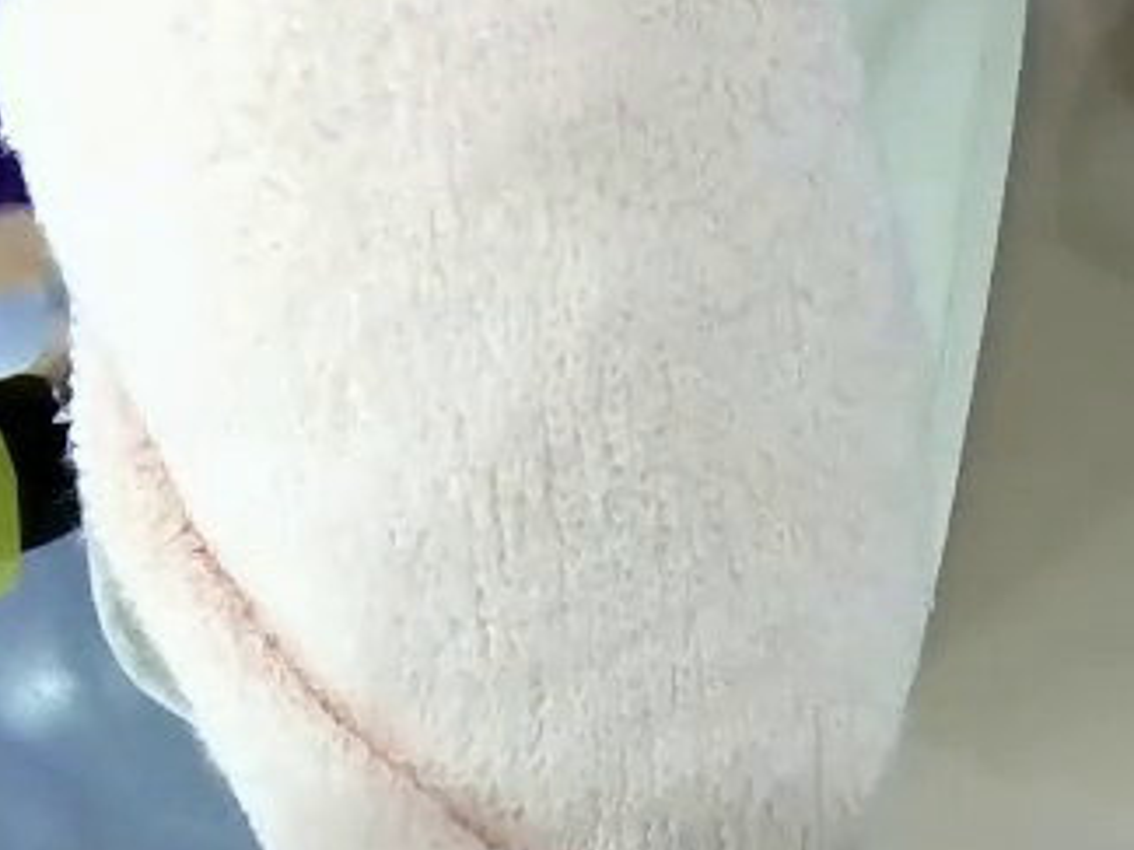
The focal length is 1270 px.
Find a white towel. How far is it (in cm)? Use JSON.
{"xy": [432, 120], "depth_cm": 7.6}
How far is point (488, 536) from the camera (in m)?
0.085
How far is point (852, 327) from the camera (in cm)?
9.1
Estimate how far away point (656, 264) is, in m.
0.082
